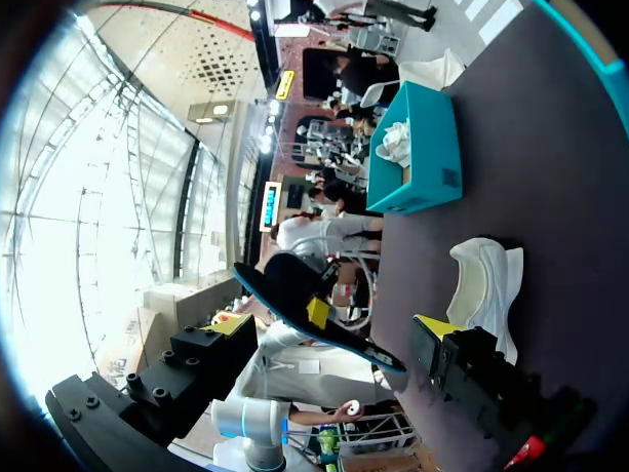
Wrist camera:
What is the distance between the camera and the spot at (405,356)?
571 millimetres
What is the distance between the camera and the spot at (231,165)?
6265 millimetres
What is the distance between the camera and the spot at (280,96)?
5211 millimetres
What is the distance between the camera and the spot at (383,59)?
1445 millimetres
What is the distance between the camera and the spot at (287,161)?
7187 millimetres
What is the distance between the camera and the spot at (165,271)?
4999 millimetres
